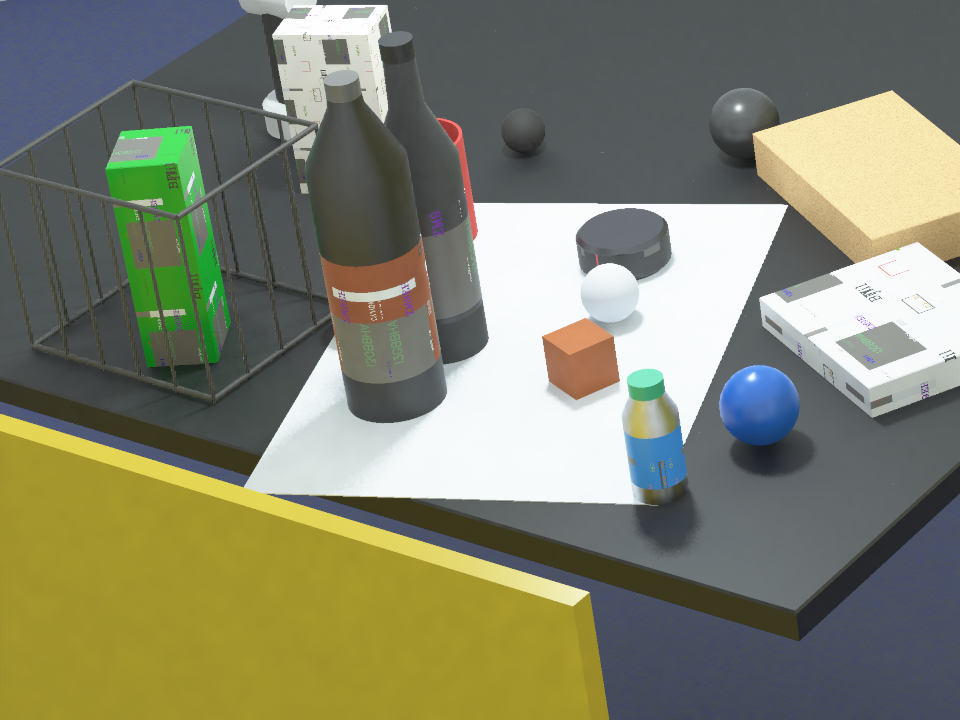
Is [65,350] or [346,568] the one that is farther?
[65,350]

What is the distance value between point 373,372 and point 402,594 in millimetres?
493

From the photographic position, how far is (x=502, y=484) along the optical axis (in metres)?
3.310

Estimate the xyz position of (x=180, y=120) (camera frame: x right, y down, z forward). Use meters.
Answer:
(-0.303, -0.242, 4.013)

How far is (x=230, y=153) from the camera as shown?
393.1cm

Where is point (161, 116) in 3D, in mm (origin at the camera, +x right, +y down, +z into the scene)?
(-323, -247, 4027)

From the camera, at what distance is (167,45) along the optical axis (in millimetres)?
5763

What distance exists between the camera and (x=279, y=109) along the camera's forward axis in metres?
3.920

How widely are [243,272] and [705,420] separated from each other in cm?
54.8

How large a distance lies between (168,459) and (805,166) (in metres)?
1.318

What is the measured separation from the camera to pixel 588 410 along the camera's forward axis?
3.395 metres

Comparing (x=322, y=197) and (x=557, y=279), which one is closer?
(x=322, y=197)

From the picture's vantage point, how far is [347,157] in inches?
130.30

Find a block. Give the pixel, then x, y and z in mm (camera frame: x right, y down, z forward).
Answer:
(581, 358), at (87, -1, 3399)

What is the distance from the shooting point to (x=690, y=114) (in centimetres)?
386.0

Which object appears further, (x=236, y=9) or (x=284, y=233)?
(x=236, y=9)

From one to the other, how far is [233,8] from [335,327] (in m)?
2.497

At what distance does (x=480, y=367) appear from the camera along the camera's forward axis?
3.486m

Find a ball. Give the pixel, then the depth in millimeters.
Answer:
(609, 293), 3489 millimeters
